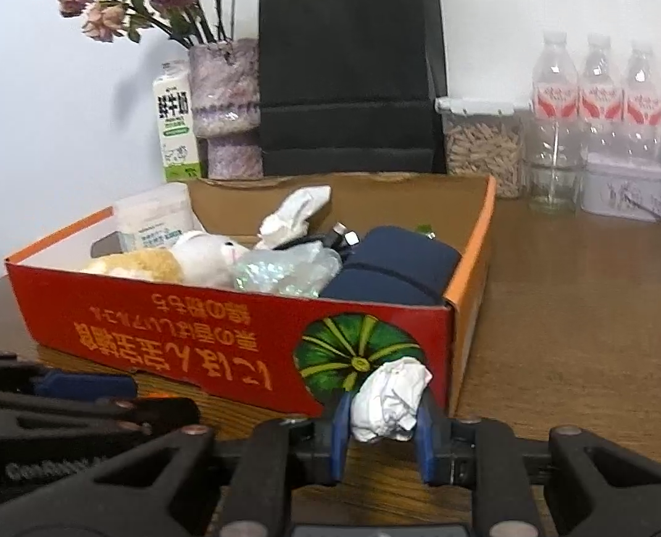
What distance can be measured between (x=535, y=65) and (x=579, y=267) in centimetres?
34.8

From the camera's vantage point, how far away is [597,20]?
0.486 metres

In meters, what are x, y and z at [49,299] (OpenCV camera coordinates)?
(-0.193, 0.019, 0.271)

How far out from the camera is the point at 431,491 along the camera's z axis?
169mm

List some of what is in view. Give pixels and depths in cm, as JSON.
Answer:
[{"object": "crumpled white tissue", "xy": [390, 398], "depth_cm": 12.6}]

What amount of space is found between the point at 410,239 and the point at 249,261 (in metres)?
0.101

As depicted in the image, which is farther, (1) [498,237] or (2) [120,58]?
(2) [120,58]

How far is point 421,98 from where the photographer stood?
1.752ft

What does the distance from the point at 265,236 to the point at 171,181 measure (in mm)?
440

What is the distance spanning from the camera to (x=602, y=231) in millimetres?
420

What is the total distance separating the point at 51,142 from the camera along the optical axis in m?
1.046

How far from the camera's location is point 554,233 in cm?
42.5

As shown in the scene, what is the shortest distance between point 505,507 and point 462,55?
654 mm

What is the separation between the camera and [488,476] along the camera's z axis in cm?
6.9

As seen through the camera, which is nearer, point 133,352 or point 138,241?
point 133,352

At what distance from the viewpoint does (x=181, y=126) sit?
727 millimetres

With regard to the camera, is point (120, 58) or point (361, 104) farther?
point (120, 58)

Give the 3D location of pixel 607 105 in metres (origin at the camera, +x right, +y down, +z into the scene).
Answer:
(0.352, -0.218, 0.491)
